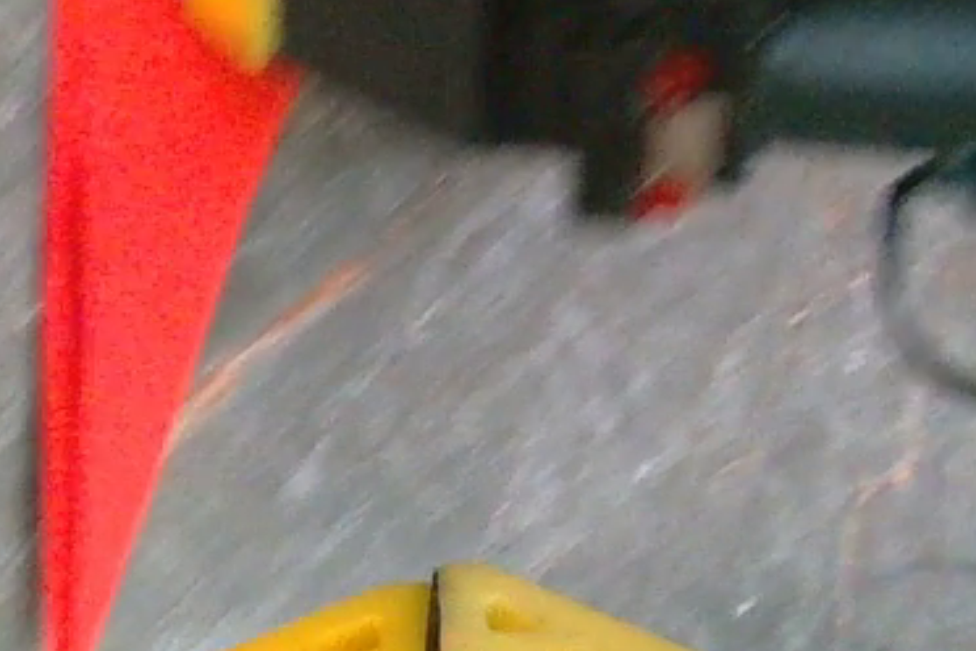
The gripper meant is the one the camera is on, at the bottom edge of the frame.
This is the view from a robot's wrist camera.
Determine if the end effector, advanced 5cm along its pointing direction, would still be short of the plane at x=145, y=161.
yes
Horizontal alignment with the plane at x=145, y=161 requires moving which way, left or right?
left
